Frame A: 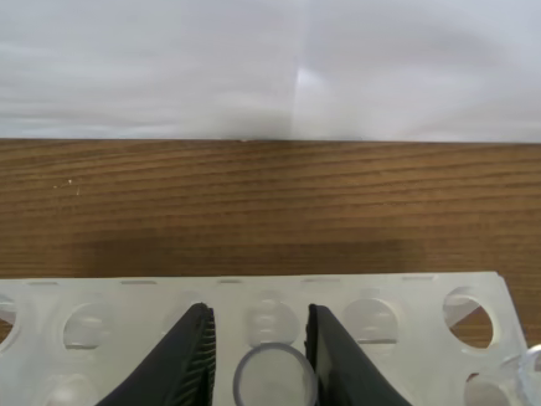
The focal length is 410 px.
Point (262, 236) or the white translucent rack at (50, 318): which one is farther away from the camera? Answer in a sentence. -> The more distant is point (262, 236).
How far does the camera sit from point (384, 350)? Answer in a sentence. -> That's 12.7 cm.
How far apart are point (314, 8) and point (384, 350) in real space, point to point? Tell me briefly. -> Straight line: 16.5 cm.
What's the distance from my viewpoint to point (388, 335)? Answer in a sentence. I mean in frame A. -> Point (388, 335) sits about 12.9 cm away.
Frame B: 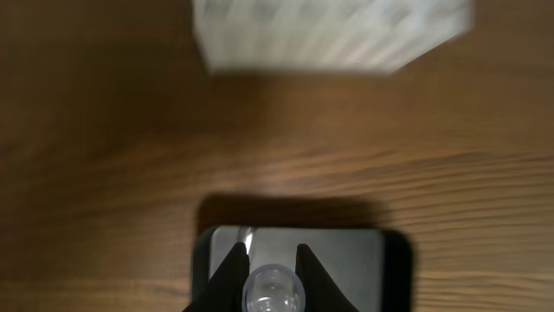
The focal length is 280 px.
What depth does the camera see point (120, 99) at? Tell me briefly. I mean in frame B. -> Close to 25.8 cm.
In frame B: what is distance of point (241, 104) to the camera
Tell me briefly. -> 27.1 cm or so.
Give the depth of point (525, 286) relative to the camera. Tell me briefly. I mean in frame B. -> Approximately 29.3 cm.
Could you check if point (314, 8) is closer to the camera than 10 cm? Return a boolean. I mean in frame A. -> false
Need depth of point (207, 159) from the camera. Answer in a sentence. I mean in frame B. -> I'd say 26.5 cm.
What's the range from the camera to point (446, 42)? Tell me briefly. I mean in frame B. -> Roughly 29.8 cm from the viewpoint.
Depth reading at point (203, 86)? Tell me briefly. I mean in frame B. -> 26.8 cm, roughly.
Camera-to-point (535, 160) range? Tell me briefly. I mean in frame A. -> Looks like 28.1 cm.
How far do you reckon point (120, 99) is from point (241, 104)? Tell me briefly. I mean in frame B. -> Best guess: 11.1 cm.
